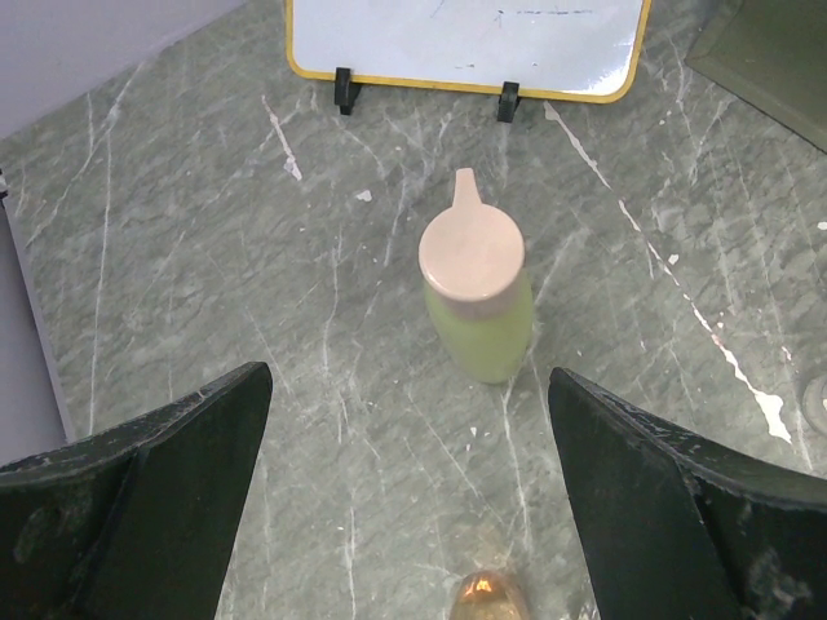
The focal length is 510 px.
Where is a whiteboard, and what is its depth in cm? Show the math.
Pixel: (573, 51)
Edge pixels: (287, 51), (638, 51)
Size in pixels = 638 − 287 = 351 px
Actual size ≈ 29.8 cm
Distance from the camera = focal length × actual size ÷ size in pixels = 510 × 29.8 ÷ 351 = 43.3 cm
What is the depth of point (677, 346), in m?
0.38
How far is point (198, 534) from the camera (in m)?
0.10
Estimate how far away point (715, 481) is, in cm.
7.0
